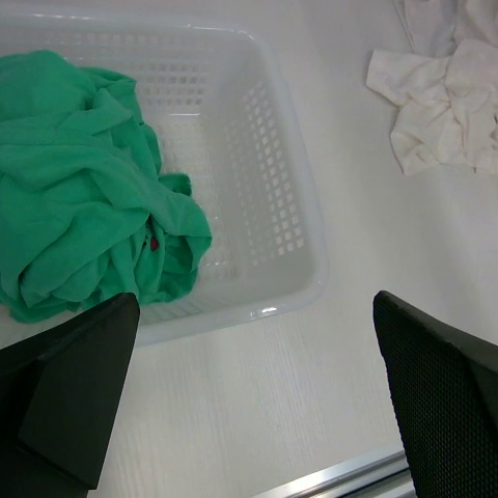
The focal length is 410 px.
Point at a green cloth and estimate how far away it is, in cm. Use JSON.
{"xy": [49, 212], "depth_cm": 23.6}
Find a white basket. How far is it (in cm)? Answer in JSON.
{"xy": [213, 92], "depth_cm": 41.5}
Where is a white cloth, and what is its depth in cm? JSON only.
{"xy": [489, 108], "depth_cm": 54.3}
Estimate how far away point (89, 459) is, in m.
0.108
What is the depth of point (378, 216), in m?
0.495
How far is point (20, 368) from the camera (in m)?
0.079
